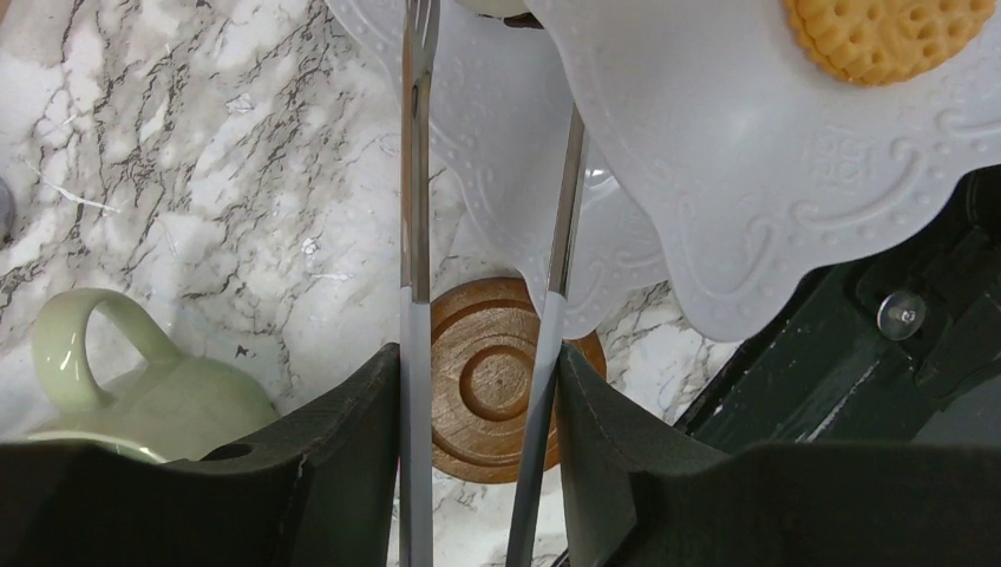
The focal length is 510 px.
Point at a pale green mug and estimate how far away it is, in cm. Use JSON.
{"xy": [185, 404], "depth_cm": 19.4}
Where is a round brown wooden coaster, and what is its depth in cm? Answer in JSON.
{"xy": [484, 319], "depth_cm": 25.4}
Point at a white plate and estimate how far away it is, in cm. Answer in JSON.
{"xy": [502, 99], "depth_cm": 23.6}
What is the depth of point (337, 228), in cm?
24.3
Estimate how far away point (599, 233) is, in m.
0.252
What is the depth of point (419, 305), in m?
0.136
